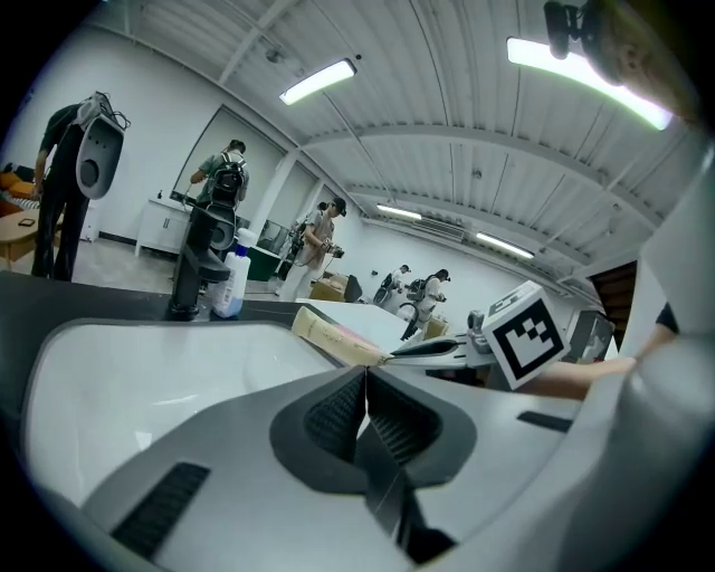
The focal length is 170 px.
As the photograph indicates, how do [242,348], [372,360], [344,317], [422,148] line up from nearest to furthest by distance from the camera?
[372,360] → [242,348] → [344,317] → [422,148]

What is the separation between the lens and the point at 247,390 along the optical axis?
6.88 inches

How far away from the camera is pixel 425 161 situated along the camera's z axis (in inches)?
85.42

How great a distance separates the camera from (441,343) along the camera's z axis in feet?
0.671

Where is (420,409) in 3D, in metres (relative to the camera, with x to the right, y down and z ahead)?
(0.025, 0.053, 0.060)

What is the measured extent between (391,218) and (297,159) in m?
2.776

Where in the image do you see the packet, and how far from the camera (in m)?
(334, 335), 0.212 m

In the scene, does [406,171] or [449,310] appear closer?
[406,171]

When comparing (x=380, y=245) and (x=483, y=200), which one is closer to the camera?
(x=483, y=200)

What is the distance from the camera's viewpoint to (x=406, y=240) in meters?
4.444

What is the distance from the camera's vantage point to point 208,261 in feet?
0.600

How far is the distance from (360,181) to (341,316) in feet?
11.901

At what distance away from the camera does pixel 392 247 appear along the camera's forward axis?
15.043 ft

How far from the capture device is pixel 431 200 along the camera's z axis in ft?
9.909

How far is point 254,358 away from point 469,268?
4526mm

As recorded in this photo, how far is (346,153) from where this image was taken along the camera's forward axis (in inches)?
106.77

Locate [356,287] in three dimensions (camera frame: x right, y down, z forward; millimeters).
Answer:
(-55, 34, 2403)

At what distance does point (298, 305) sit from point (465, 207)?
11.177 ft
